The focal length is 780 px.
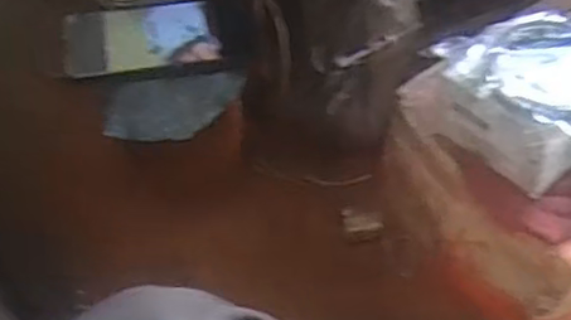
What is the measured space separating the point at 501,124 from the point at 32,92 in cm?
50.3

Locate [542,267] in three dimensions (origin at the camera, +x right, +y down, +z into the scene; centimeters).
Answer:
(20.6, 8.7, 63.3)

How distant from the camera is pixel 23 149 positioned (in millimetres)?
808

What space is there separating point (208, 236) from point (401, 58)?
26.8cm

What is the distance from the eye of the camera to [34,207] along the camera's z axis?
0.775 m

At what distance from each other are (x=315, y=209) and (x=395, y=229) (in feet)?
0.274

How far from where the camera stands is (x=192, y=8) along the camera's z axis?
0.679 meters

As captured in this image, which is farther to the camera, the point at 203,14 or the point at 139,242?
the point at 139,242

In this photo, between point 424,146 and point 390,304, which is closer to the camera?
point 424,146

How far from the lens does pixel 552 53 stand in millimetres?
615

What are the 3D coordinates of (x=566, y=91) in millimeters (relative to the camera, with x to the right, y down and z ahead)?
(210, -51, 596)

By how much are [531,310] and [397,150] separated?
18.5 centimetres

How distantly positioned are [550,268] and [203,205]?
0.355 meters

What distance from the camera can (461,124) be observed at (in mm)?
636

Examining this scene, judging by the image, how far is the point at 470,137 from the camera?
2.081 ft

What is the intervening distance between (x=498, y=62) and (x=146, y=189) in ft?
1.256

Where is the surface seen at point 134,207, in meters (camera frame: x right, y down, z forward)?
(-0.157, 0.049, 0.807)

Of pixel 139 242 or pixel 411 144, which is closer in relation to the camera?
pixel 411 144

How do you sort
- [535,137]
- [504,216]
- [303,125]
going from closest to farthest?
[535,137]
[504,216]
[303,125]

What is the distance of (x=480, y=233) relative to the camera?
0.679m

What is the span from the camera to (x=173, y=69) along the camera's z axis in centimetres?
64.8

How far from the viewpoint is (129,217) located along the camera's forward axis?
0.800 meters

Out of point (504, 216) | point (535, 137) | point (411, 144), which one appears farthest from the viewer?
point (411, 144)
